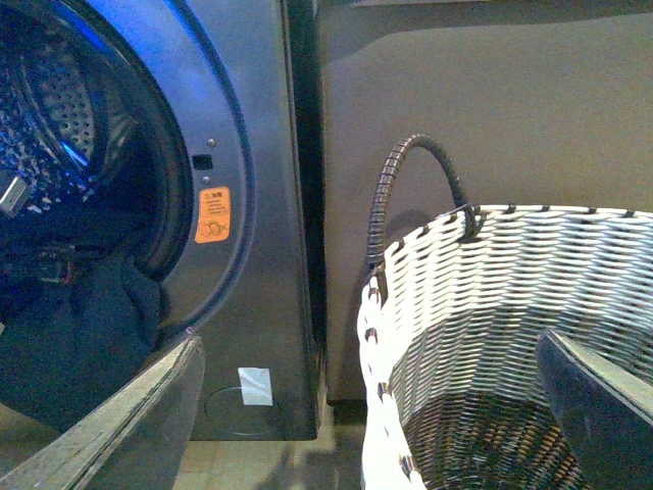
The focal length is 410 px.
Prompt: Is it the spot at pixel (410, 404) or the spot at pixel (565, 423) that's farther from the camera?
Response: The spot at pixel (410, 404).

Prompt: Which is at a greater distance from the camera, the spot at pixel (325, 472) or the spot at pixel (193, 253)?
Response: The spot at pixel (325, 472).

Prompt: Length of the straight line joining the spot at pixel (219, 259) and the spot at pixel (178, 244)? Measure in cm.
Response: About 4.8cm.

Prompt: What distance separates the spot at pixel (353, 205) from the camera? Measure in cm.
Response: About 43.2cm.

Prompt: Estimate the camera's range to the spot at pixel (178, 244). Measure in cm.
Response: About 43.8cm.

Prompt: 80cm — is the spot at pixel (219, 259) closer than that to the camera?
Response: Yep.

